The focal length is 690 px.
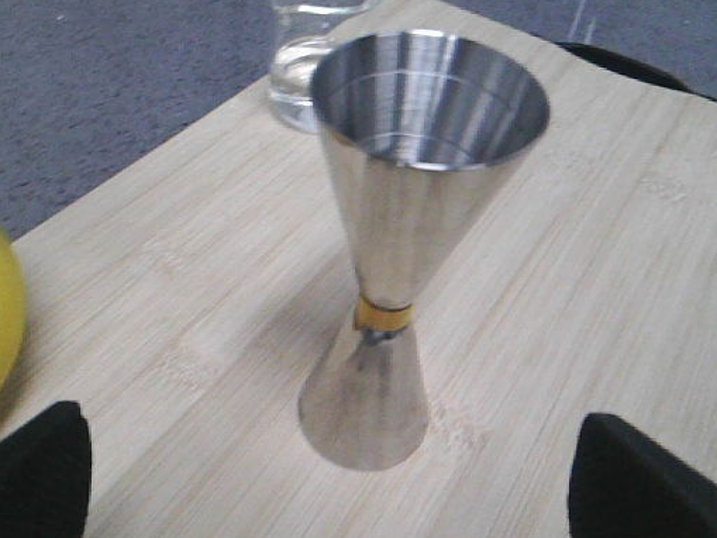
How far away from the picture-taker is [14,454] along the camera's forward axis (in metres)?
0.091

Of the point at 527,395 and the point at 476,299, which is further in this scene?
the point at 476,299

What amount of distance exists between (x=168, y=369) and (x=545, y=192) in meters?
0.174

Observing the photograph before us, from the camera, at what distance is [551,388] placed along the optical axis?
23.2 centimetres

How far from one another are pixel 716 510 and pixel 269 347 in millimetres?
164

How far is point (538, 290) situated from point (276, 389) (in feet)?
0.345

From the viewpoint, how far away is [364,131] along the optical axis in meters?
0.163

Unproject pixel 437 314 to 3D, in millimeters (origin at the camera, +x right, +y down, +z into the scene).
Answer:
(28, 16, 249)

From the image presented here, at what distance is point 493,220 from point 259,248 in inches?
3.79

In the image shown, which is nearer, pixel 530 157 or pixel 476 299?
pixel 476 299

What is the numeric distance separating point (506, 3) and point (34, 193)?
1.044 ft

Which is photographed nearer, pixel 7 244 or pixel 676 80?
pixel 7 244

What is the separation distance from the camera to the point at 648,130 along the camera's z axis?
0.338m

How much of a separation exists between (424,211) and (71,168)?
9.18 inches

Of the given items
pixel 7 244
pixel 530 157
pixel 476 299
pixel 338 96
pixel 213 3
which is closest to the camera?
pixel 338 96

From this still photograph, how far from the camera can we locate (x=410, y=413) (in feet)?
0.687

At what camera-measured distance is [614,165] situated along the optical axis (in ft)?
1.040

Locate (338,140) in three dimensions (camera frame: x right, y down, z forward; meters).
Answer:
(-0.004, -0.023, 0.125)

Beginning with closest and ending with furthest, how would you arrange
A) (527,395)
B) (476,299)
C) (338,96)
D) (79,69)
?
(338,96)
(527,395)
(476,299)
(79,69)

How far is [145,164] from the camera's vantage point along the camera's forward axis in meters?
0.290

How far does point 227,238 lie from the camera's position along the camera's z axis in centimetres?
26.5

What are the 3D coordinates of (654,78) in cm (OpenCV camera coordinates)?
(16.2, -10.5, 38.8)

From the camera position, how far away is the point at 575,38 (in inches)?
17.03
